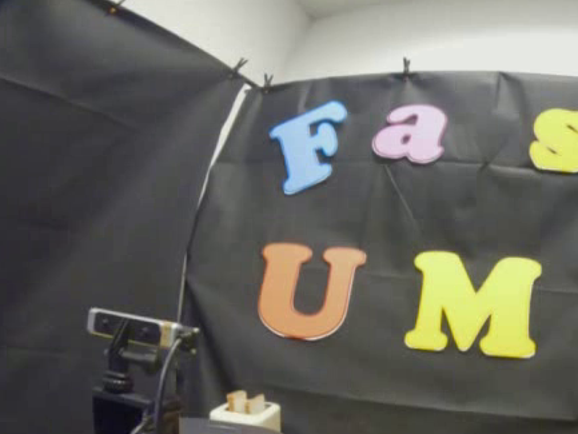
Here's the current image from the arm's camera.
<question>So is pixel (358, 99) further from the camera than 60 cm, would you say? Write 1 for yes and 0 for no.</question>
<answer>1</answer>
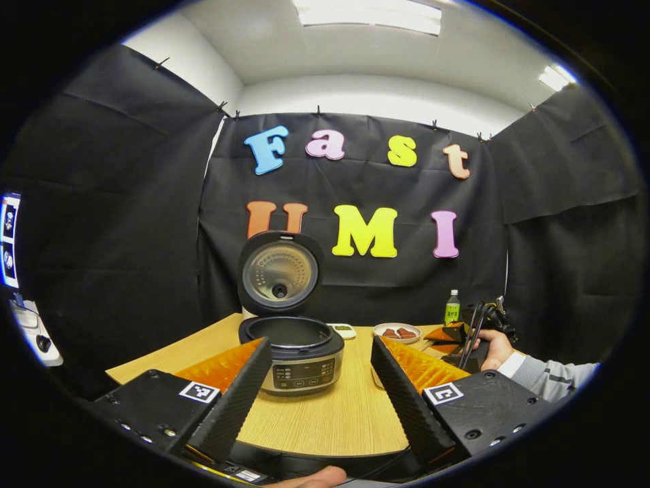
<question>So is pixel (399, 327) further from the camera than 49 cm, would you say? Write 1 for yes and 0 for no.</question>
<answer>1</answer>
